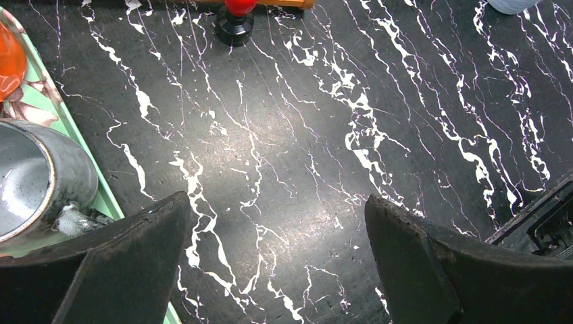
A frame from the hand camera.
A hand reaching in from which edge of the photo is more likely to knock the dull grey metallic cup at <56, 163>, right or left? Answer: left
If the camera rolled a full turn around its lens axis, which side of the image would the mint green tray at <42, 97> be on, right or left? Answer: left
